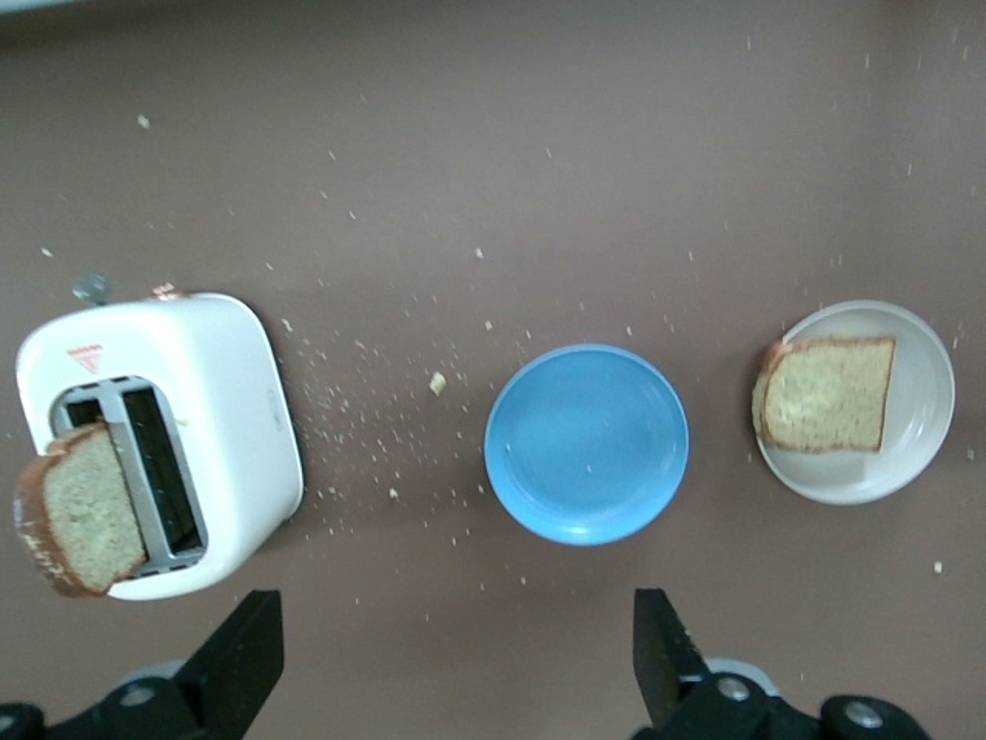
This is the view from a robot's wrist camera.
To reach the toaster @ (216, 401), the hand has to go left.
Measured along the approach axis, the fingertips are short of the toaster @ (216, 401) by 28.1 centimeters.
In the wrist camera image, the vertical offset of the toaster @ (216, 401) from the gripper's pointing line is 1.9 centimeters up.
